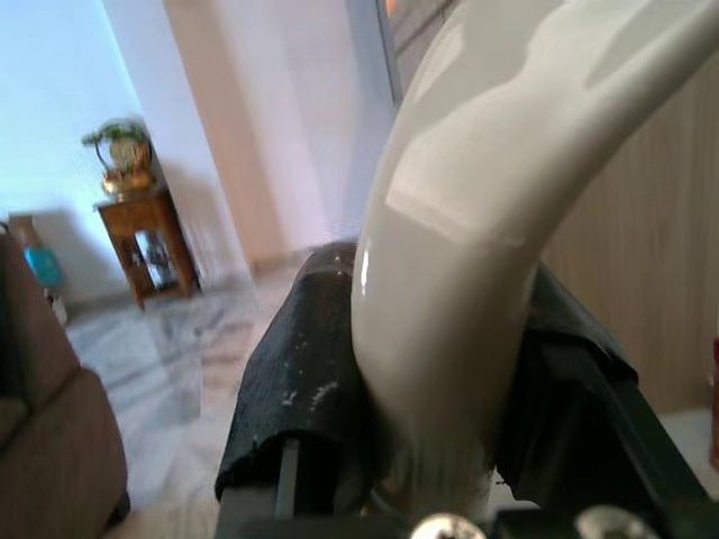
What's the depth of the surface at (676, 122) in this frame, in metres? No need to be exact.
About 0.92 metres.
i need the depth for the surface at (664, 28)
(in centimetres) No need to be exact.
Depth: 6 centimetres.
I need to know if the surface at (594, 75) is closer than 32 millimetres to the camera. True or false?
false
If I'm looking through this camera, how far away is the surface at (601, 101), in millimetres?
About 66 millimetres.
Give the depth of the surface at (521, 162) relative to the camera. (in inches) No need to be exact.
Approximately 3 inches.
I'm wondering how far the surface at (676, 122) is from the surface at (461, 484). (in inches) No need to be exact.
Looks like 43 inches.
